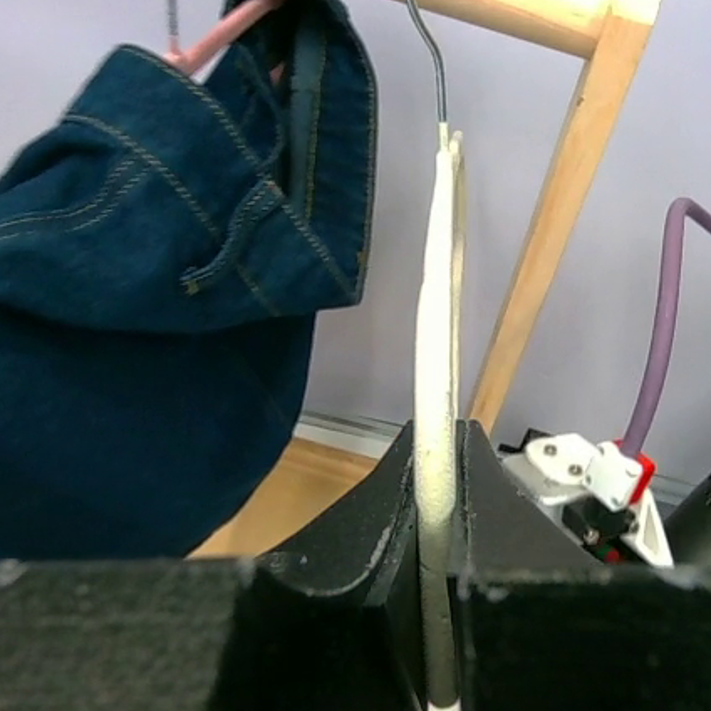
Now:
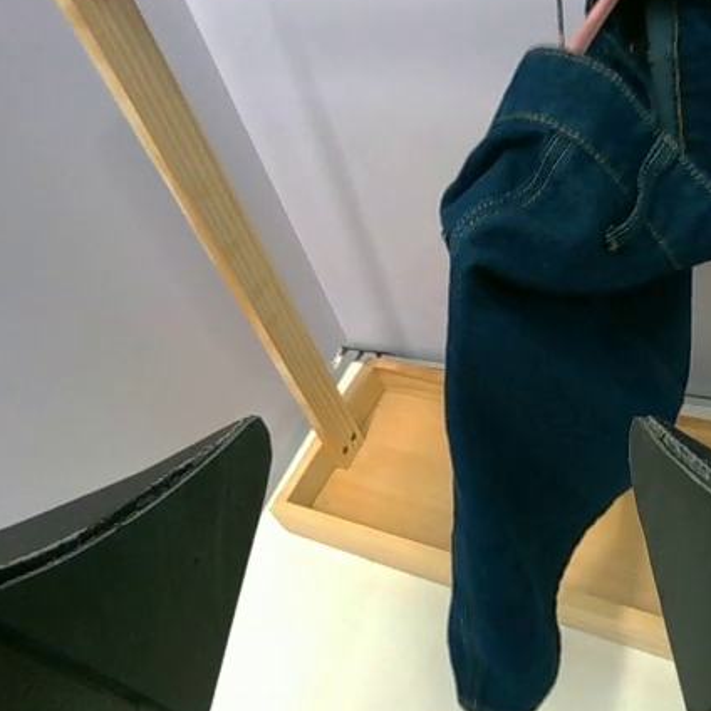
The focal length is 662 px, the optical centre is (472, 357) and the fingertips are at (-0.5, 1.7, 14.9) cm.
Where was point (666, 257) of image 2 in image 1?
[260, 305]
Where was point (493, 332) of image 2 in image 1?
[10, 377]
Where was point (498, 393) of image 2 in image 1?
[16, 447]
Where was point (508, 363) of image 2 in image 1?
[34, 412]
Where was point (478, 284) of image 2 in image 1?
out of view
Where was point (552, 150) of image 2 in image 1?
[124, 170]
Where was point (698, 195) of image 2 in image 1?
[299, 247]
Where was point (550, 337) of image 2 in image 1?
[105, 382]
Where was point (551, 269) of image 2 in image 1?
[102, 308]
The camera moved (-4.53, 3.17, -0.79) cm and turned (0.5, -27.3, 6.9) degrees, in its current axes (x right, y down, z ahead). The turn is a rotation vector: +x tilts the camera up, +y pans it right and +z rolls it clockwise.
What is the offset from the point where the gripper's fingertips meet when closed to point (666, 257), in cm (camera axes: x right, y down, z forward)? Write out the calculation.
In image 1: (260, 305)
Lens distortion: small
Without the rotation = (260, 305) rotated by (-0.5, 27.3, -6.9) degrees = (578, 319)
Shift in x = 578 - 666 = -88 px
Pixels from centre = 578 - 472 = 106 px
Depth = (focal length * move right - pixels from centre * move ahead) / shift = (662 * (-4.53) - 106 * (-0.79)) / (-88) = (-2998.86 - (-83.74)) / (-88) = -2915.12 / (-88) = 33.1 cm
Right of the camera = (x - centre x) * depth / focal length = (666 - 472) * 33.1 / 662 = 9.7 cm
Down from the camera = (y - centre y) * depth / focal length = (257 - 357) * 33.1 / 662 = -5.0 cm
From the fingertips = (right, down, depth) - fingertips = (9.7, -5.0, 33.1) - (-0.5, 1.7, 14.9) = (10.2, -6.7, 18.2) cm
Between the fingers? no
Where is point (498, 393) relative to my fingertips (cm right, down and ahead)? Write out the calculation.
In image 1: (16, 447)
Lens distortion: small
Without the rotation = (16, 447) rotated by (-0.5, 27.3, -6.9) degrees = (398, 465)
Shift in x = 398 - 498 = -100 px
Pixels from centre = 398 - 472 = -74 px
Depth = (focal length * move right - pixels from centre * move ahead) / shift = (662 * (-4.53) - (-74) * (-0.79)) / (-100) = (-2998.86 - 58.46) / (-100) = -3057.32 / (-100) = 30.6 cm
Right of the camera = (x - centre x) * depth / focal length = (498 - 472) * 30.6 / 662 = 1.2 cm
Down from the camera = (y - centre y) * depth / focal length = (393 - 357) * 30.6 / 662 = 1.7 cm
From the fingertips = (right, down, depth) - fingertips = (1.2, 1.7, 30.6) - (-0.5, 1.7, 14.9) = (1.7, 0.0, 15.7) cm
Between the fingers? no
